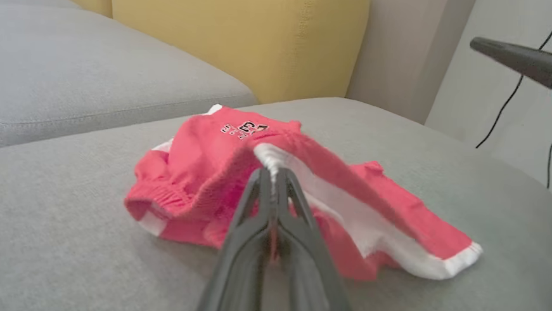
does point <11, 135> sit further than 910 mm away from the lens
No

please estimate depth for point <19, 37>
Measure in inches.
Around 28.8 in

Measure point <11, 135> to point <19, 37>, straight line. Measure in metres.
Around 0.457 m

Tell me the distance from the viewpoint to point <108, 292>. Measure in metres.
Around 0.196 m

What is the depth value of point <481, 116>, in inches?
Around 38.7 in

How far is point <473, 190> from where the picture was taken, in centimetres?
Around 45.5 cm

